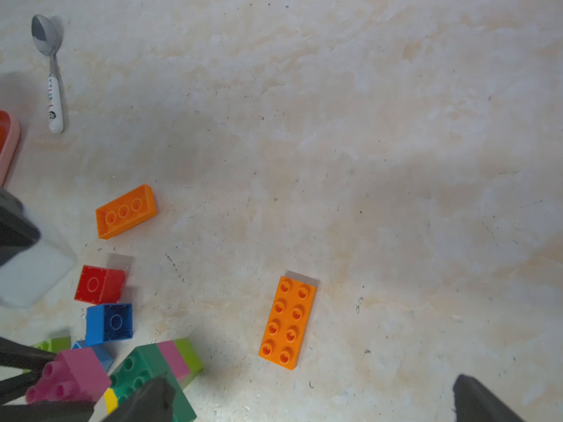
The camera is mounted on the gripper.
Sweeping right in the camera image, does the gripper travel toward or away from the blue square brick located at (108, 317)?
A: away from
B: toward
A
In a left-right mirrored copy of the photo, which side of the blue square brick located at (108, 317) is the studs-up orange long brick located at (296, 293) on, right or left?
A: right
B: left
B
